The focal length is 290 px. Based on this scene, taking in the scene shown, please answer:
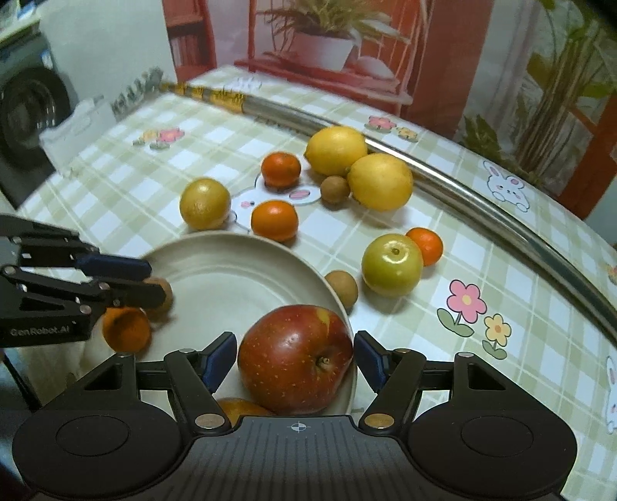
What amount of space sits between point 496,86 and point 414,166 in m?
0.369

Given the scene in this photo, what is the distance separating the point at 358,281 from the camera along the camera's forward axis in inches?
9.05

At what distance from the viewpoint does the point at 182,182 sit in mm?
295

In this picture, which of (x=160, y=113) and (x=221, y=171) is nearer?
(x=221, y=171)

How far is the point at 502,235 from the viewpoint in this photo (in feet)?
0.790

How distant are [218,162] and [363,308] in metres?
0.231

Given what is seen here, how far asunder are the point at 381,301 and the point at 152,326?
0.594 feet

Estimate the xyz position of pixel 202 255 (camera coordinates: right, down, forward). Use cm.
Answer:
(-7.5, -1.1, 22.4)

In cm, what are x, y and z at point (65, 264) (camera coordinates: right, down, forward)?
(-16.7, -0.3, 16.0)

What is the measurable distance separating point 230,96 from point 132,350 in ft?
1.206

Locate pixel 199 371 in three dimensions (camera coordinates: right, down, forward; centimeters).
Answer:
(-3.7, 3.9, 10.2)

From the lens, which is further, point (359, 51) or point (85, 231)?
point (359, 51)

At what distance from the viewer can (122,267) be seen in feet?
0.600

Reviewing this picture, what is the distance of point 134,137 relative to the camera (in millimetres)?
357

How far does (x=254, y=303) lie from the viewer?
21.3 cm

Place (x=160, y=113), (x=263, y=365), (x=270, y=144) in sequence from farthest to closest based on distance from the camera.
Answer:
(x=160, y=113), (x=270, y=144), (x=263, y=365)

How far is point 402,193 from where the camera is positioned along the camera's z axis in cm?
23.5

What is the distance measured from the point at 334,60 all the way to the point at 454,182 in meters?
0.458

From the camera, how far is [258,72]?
2.051 feet

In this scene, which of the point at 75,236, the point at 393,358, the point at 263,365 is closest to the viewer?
the point at 393,358

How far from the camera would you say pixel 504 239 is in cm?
24.2

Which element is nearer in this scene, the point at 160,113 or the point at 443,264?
the point at 443,264

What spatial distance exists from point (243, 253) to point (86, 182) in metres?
0.284
